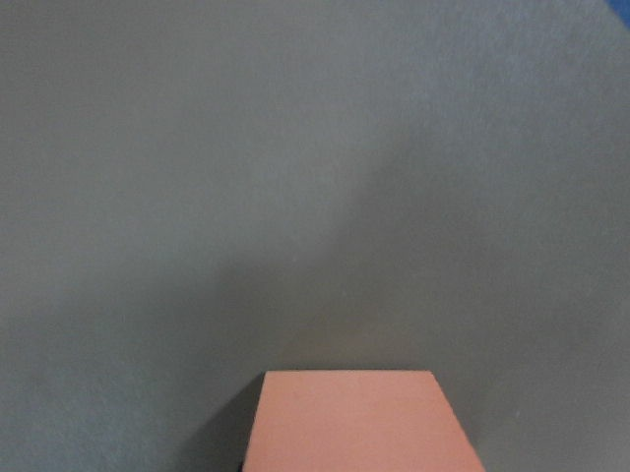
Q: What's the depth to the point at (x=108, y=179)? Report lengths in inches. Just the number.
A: 6.4
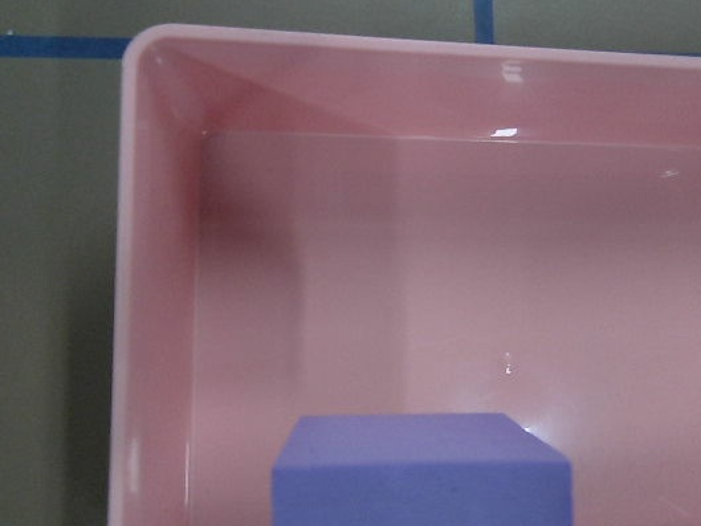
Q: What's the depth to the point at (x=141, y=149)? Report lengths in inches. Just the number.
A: 8.1
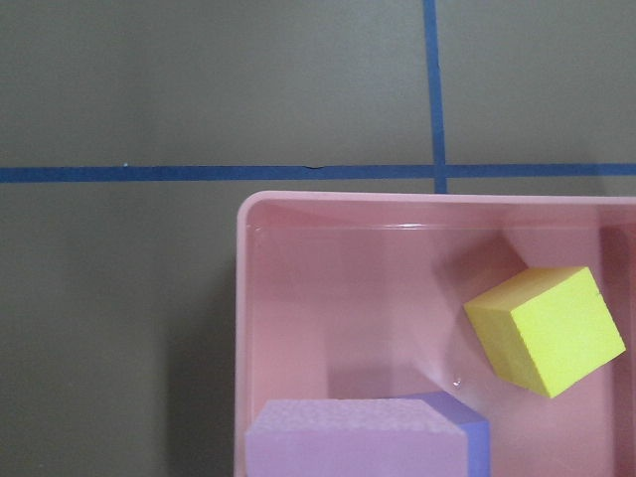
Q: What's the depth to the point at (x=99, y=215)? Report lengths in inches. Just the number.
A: 12.3
